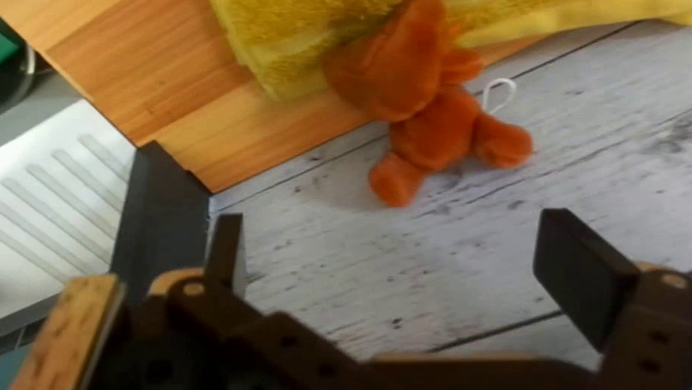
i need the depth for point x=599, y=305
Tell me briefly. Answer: I'd estimate 0.127 metres.
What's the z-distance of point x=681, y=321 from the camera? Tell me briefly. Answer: Around 0.100 metres.
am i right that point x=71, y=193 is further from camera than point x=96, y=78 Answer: Yes.
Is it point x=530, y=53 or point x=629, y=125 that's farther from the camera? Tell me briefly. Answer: Farther: point x=530, y=53
